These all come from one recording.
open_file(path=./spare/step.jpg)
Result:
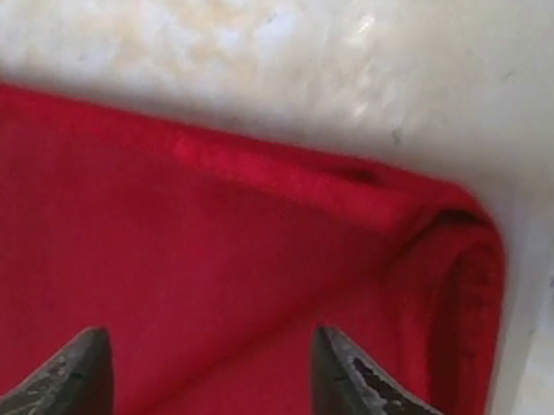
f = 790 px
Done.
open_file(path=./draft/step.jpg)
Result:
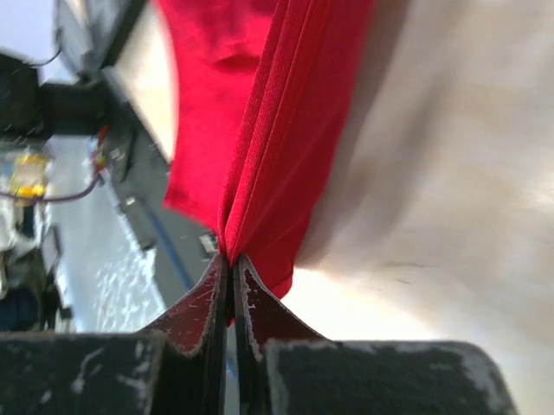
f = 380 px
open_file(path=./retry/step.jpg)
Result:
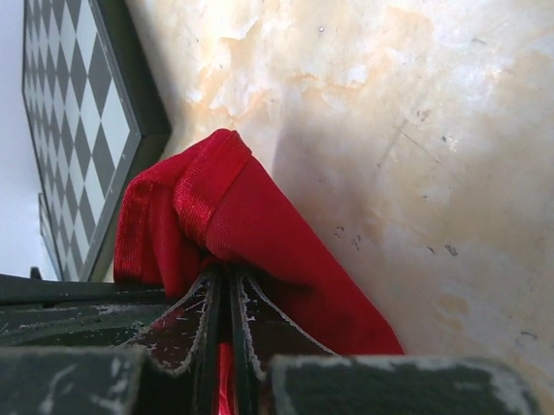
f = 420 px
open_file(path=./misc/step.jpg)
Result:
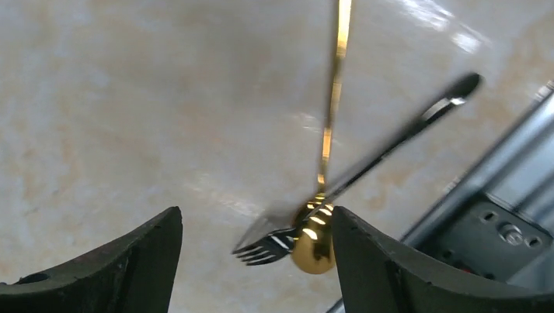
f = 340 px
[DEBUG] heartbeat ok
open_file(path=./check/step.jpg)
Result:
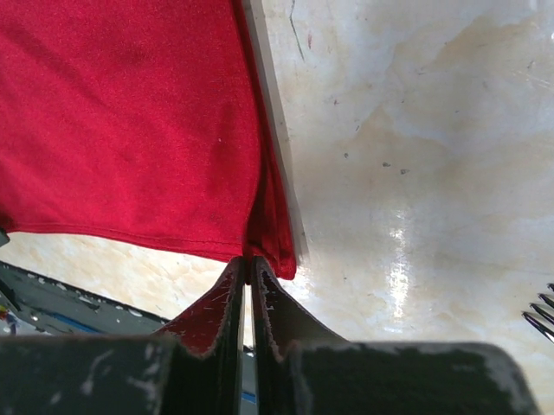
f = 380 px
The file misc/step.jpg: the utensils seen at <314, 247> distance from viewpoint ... 0.244 meters
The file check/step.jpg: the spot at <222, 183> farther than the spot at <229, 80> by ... 0.028 meters
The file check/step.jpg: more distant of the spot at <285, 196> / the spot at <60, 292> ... the spot at <60, 292>
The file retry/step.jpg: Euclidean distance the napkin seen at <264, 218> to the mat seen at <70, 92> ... 0.248 meters
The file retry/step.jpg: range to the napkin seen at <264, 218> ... 0.121 meters
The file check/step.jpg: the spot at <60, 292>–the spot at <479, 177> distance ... 0.355 meters
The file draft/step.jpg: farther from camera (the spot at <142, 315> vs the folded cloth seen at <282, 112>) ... the spot at <142, 315>
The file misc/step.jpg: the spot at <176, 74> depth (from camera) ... 0.211 meters
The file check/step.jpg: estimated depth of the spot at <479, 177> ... 0.108 meters
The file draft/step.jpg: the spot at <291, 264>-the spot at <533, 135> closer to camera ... the spot at <533, 135>
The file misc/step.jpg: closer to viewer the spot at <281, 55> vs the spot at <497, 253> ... the spot at <281, 55>
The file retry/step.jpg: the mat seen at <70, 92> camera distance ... 0.298 meters
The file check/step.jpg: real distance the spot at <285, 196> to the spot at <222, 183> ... 0.026 meters
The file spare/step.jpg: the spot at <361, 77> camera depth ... 0.170 meters
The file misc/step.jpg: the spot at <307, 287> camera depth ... 0.285 meters
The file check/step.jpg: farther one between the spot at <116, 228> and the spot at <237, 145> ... the spot at <116, 228>
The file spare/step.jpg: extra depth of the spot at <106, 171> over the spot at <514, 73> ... 0.073 meters
